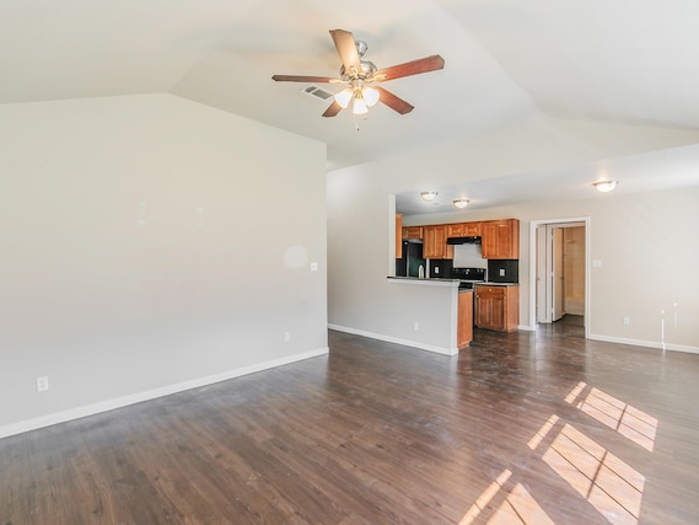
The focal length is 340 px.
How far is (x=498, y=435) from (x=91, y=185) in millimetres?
4003

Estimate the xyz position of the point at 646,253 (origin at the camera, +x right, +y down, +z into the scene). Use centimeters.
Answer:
(460, -13, 547)

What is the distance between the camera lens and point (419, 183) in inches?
203

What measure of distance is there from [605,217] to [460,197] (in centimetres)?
241

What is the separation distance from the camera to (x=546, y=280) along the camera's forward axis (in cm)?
759

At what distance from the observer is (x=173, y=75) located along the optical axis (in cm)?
300

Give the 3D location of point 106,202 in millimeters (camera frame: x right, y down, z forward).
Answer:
(-2230, -551, 3047)

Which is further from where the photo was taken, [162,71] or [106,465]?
[162,71]

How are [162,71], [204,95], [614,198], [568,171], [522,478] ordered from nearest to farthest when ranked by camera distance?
[522,478] → [162,71] → [204,95] → [568,171] → [614,198]

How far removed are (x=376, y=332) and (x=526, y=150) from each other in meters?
3.42

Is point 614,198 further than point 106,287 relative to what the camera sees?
Yes

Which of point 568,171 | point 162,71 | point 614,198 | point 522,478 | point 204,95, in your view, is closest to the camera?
point 522,478

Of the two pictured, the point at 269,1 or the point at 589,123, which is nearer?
the point at 269,1

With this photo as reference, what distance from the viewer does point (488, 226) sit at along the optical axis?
692 centimetres

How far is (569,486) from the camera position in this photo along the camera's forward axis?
2.09m

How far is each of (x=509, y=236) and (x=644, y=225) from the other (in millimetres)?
1938

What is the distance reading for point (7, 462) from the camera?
226cm

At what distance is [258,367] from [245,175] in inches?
91.4

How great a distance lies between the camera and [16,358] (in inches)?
104

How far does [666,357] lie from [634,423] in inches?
111

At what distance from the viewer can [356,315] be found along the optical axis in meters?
6.09

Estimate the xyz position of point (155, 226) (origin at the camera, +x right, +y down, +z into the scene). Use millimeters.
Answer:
(-1940, -355, 3337)

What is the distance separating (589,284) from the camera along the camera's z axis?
19.7 feet
